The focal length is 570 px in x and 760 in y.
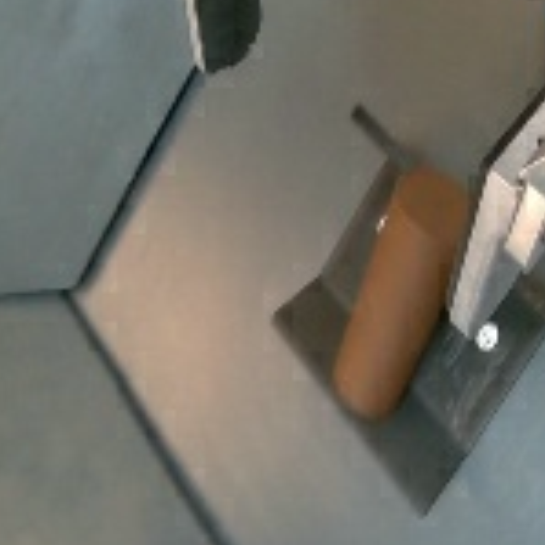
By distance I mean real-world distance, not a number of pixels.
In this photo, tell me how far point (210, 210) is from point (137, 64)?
0.094m

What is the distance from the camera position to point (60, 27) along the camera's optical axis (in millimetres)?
400

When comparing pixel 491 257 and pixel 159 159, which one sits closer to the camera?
pixel 491 257

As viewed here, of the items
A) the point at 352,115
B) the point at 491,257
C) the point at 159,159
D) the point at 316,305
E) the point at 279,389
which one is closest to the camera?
the point at 491,257

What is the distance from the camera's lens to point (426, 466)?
304mm

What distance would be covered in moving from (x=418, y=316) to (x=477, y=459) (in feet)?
0.304

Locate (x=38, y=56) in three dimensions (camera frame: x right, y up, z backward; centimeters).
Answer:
(-16.2, 11.3, -40.5)

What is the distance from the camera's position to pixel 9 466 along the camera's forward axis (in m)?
0.394

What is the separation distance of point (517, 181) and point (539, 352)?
232mm

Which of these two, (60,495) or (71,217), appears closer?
(60,495)

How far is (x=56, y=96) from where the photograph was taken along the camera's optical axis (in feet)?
1.355

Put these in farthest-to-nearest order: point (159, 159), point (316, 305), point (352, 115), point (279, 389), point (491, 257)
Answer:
1. point (159, 159)
2. point (279, 389)
3. point (316, 305)
4. point (352, 115)
5. point (491, 257)

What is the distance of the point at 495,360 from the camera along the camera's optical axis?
0.308m

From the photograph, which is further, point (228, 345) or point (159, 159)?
point (159, 159)

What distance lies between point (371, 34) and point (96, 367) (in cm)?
26.8

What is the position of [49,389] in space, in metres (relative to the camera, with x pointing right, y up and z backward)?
(-0.161, -0.064, -0.424)

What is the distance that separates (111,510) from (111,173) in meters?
0.180

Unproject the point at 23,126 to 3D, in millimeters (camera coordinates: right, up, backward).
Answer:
(-176, 78, -417)

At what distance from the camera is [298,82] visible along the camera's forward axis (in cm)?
38.5

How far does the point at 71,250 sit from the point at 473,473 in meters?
0.313

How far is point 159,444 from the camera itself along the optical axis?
0.418m

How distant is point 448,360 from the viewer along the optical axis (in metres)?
0.321

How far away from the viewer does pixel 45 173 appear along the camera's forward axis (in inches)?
16.85
